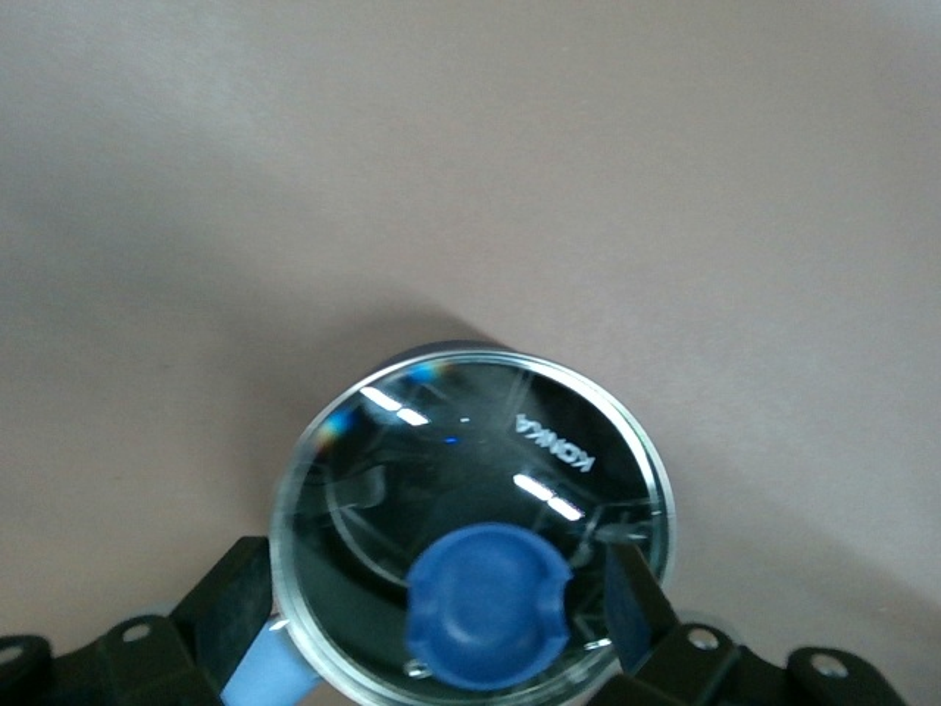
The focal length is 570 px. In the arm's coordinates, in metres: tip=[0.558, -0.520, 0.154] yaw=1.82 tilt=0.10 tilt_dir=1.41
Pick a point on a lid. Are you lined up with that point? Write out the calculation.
Lid: at (459, 437)
Where the gripper would land: (437, 537)
Offset right in the picture ≈ 0.010 m
Offset up in the picture ≈ 0.020 m
Picture right, in the arm's axes = (cos(yaw), sin(yaw)) = (cos(1.82), sin(1.82)) = (-0.247, 0.969)
Picture up, in the arm's axes = (-sin(yaw), cos(yaw)) = (-0.969, -0.247)
Move = offset right × picture right + offset up × picture up = 0.010 × (-0.247, 0.969) + 0.020 × (-0.969, -0.247) = (-0.022, 0.005) m
New position = tip + move = (0.558, -0.520) + (-0.022, 0.005) = (0.536, -0.515) m
Length of the move = √((-0.022)² + 0.005²) = 0.023 m
Lined up (within 0.02 m)? 0.023 ≥ 0.02, so no
